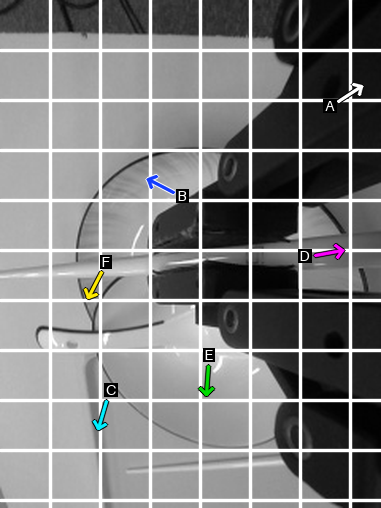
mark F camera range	9.5 inches
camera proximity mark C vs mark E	Mark E
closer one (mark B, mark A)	Mark A
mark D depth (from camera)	3.3 inches
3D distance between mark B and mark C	10.9 inches
